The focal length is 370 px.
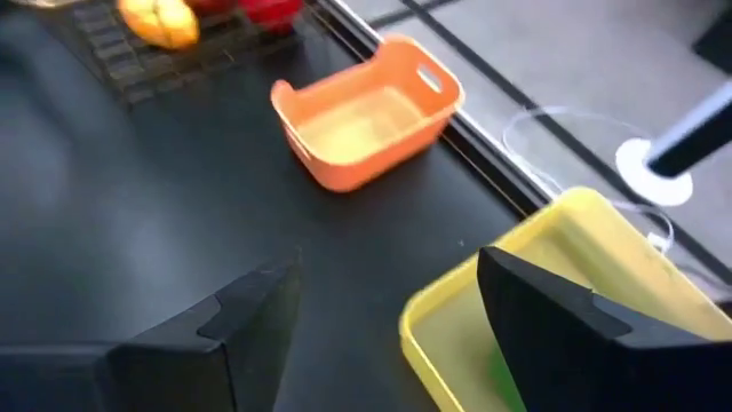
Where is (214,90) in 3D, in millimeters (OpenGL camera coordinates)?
(-154, 116, -381)

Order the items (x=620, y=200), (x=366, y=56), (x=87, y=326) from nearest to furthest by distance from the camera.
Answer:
(x=87, y=326)
(x=366, y=56)
(x=620, y=200)

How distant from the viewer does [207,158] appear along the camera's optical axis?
13.40 inches

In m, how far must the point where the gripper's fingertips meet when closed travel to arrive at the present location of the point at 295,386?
0.190

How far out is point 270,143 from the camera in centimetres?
35.5

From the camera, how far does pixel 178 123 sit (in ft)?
1.172

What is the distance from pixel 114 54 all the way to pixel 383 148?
1.048 feet

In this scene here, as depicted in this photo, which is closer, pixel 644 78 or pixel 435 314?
pixel 435 314

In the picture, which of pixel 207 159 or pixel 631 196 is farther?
pixel 631 196

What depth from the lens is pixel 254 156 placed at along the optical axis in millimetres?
346

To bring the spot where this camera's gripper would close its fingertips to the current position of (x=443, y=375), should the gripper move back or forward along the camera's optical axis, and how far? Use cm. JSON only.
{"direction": "forward", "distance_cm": 15.7}

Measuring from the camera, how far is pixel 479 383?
26.5cm

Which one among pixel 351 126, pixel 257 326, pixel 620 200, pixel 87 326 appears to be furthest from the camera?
pixel 620 200

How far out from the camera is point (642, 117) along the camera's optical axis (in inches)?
63.91

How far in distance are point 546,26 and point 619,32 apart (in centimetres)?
40.8

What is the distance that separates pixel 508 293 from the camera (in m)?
0.088

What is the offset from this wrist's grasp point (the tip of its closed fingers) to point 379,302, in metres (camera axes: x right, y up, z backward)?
(0.001, -0.059, -0.180)

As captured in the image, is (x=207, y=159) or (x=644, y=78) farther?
(x=644, y=78)

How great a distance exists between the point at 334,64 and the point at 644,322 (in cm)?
40.3

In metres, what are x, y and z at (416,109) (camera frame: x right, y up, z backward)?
(0.054, 0.096, -0.380)

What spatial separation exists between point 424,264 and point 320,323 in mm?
96

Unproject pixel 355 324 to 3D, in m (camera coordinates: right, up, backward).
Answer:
(-0.007, -0.091, -0.279)

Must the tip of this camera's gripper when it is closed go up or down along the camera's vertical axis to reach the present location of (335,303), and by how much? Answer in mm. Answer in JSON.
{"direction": "down", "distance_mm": 58}

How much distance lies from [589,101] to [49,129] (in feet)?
6.166

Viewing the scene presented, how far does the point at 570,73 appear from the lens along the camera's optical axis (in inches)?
67.93

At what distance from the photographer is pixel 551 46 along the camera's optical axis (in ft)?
5.953

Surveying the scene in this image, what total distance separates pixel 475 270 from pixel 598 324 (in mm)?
215
